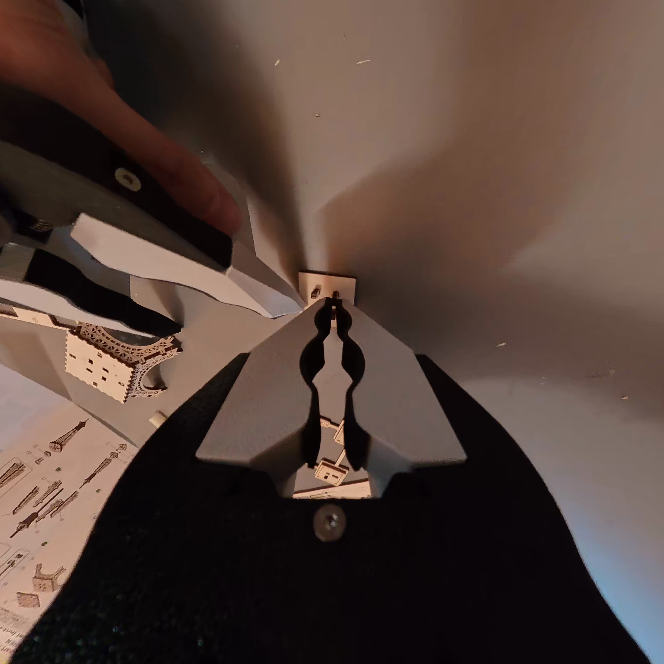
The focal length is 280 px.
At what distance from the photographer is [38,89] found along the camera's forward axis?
6.4 centimetres

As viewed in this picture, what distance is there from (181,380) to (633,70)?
292 mm

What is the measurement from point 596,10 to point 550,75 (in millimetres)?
16

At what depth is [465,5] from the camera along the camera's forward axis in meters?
0.092

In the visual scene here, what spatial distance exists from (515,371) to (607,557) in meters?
0.212

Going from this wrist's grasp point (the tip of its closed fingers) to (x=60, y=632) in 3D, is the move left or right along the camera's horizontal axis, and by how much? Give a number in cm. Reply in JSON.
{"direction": "left", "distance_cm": 4.0}

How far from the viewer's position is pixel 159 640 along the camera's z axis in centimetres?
3.8

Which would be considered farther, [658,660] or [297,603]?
[658,660]

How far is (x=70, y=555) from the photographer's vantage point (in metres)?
0.272

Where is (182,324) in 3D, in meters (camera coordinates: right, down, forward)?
(-0.106, -0.005, 0.197)

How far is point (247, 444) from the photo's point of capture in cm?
6.8

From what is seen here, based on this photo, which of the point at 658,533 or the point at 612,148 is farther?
the point at 658,533

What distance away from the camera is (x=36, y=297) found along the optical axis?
0.383 ft

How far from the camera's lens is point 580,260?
0.402 ft

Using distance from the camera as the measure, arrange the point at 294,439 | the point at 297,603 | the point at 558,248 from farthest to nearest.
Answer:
the point at 558,248
the point at 294,439
the point at 297,603

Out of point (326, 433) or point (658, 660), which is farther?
point (658, 660)

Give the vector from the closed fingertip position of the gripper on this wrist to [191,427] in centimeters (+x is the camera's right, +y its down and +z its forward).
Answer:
(-3.6, 3.9, -8.1)

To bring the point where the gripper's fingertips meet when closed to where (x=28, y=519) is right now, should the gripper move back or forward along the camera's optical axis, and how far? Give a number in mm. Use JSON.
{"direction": "forward", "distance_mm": 105}

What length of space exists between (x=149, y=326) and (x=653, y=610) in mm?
481

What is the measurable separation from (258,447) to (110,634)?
0.112 feet

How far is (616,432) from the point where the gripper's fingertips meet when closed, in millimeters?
182

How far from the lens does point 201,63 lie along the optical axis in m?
0.116

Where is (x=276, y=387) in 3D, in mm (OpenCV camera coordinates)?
(-17, 17, 84)

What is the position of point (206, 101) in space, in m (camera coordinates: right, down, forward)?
(-0.055, -0.101, 0.123)

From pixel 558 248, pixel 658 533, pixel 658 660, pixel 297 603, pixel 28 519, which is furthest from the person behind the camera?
pixel 658 660

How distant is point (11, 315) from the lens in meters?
0.230

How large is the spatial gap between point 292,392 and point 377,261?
89 millimetres
